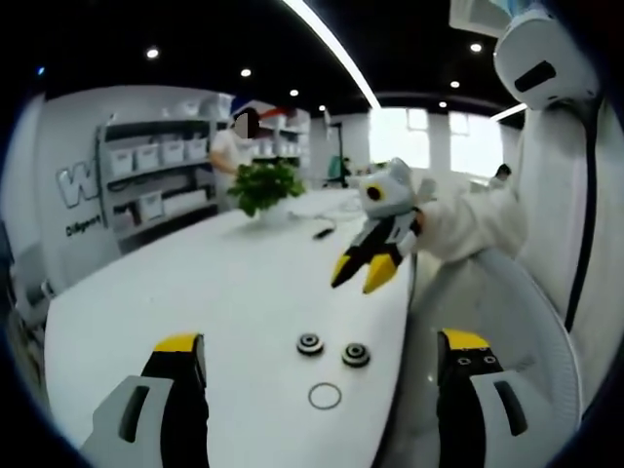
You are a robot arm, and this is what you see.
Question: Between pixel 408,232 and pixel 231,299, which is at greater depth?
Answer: Pixel 231,299, I'd say.

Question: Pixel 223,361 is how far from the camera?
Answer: 27.6 centimetres or so.

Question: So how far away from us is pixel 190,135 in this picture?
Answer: It's roughly 224.6 centimetres from the lens.

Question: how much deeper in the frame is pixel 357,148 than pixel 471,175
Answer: Depth difference is 116.4 centimetres.

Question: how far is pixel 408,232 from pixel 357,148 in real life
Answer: ~554.6 centimetres

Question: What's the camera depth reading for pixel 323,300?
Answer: I'd estimate 43.4 centimetres.

